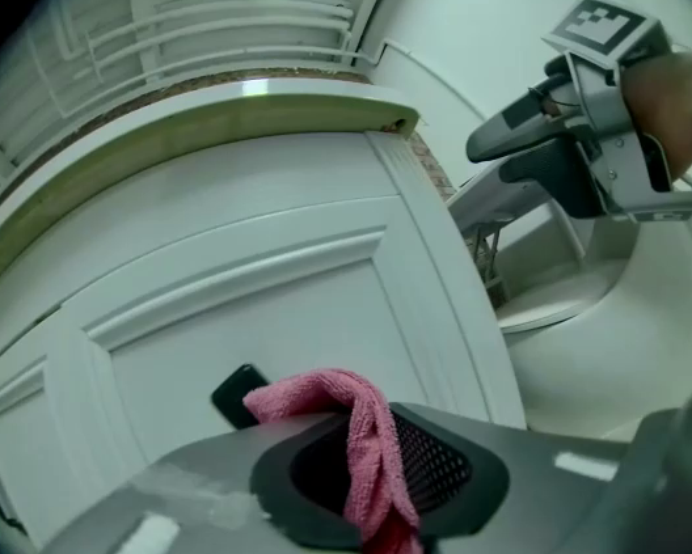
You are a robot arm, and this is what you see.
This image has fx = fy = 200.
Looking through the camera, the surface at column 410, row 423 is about 6.9 cm away.
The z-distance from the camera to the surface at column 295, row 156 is 15.1 cm.
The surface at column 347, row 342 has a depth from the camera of 12.0 cm.
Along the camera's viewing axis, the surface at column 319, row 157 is 15.6 cm out.
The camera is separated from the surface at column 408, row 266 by 14.5 cm.
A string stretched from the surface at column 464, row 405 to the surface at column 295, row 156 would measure 23.9 cm.
